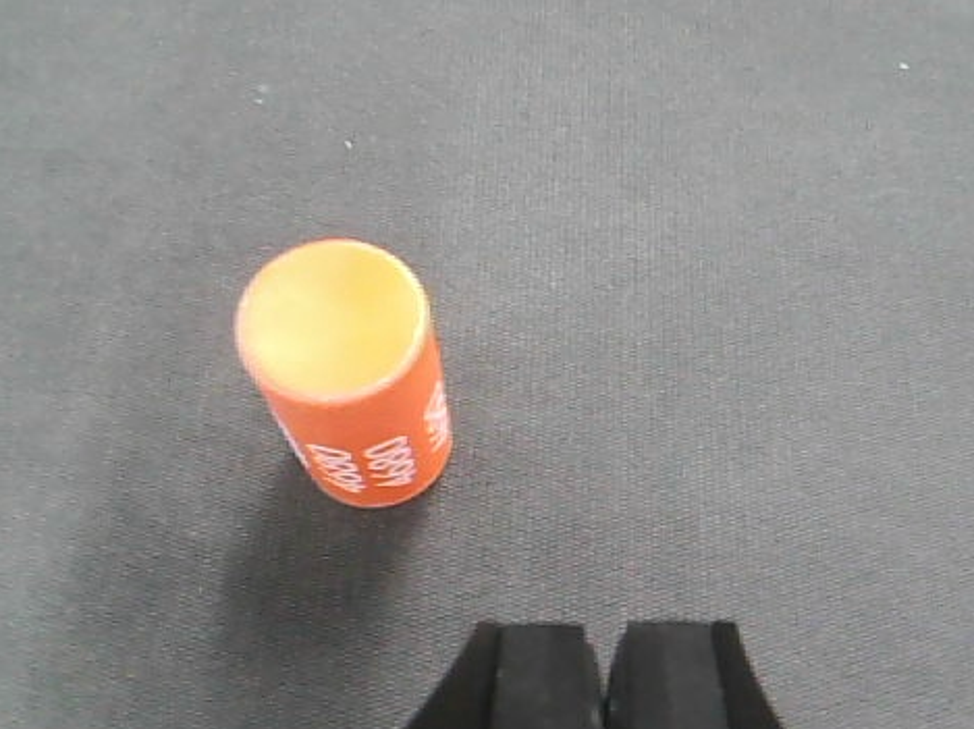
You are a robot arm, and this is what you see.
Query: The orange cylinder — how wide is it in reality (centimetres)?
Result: 4.4
